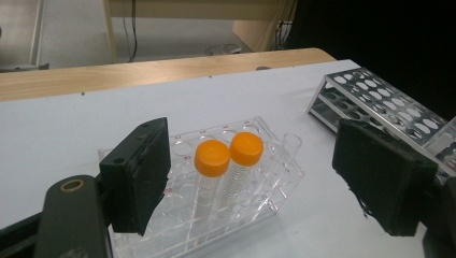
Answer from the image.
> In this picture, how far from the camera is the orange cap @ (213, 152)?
I'd estimate 138 mm.
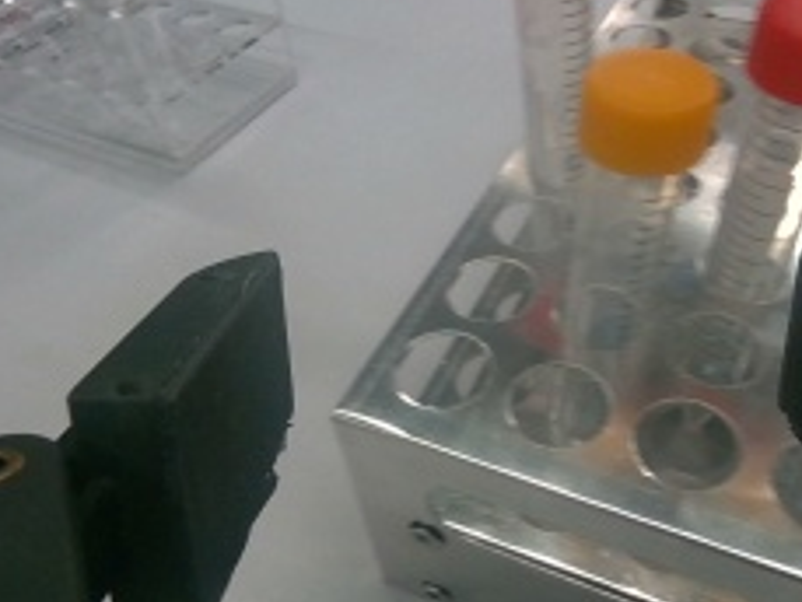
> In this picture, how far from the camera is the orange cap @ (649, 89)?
I'd estimate 113 mm.
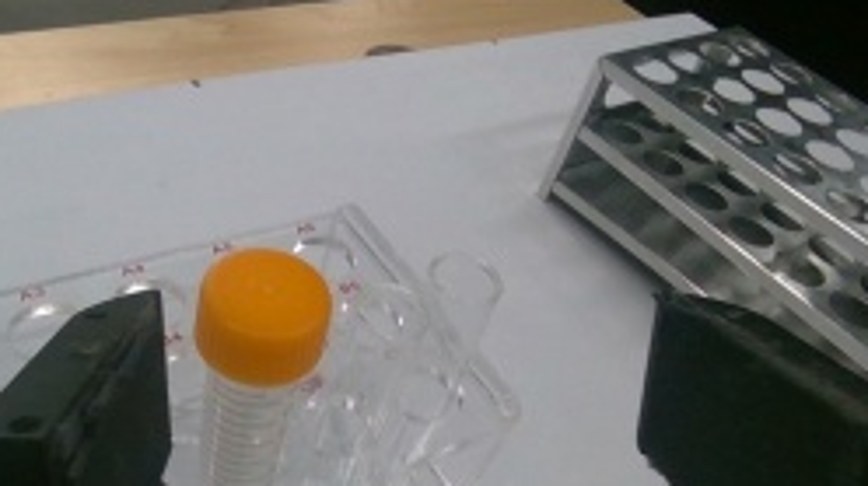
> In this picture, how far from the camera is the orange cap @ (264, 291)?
I'd estimate 117 mm.
